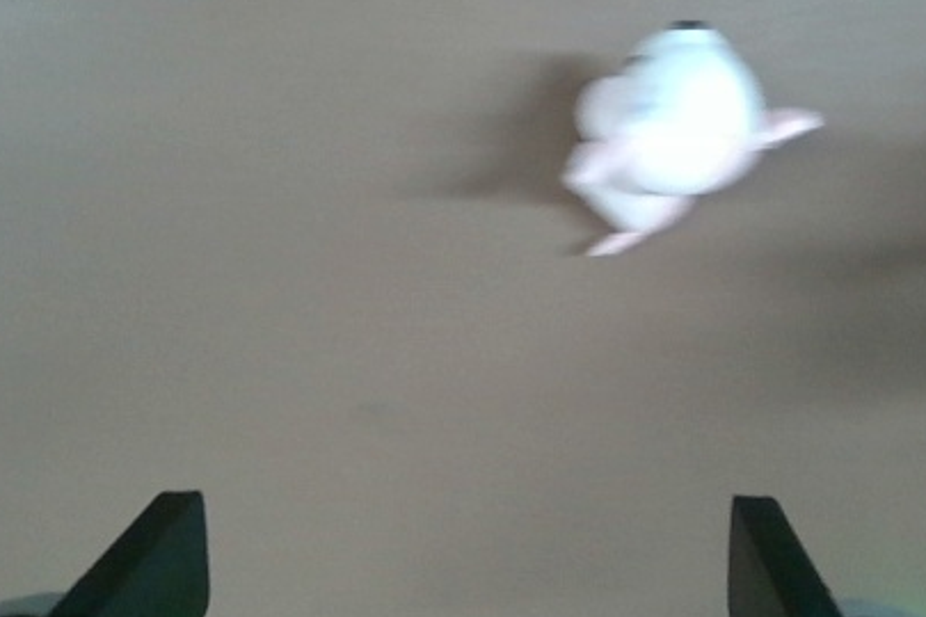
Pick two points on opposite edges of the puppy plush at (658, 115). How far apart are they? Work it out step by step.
Real size ≈ 10.0 cm
Edge pixels: (625, 65), (709, 193)
Size in pixels = sqrt((709 - 625)^2 + (193 - 65)^2) = 153 px
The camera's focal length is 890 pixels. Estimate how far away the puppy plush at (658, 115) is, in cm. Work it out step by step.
Depth = focal length * real size / size in pixels = 890 * 10.0 / 153 = 58.2 cm
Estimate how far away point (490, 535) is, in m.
0.733
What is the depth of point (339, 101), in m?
0.663
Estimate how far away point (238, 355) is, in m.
0.672
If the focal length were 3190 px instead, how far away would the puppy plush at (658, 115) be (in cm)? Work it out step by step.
Depth = focal length * real size / size in pixels = 3190 * 10.0 / 153 = 208.5 cm
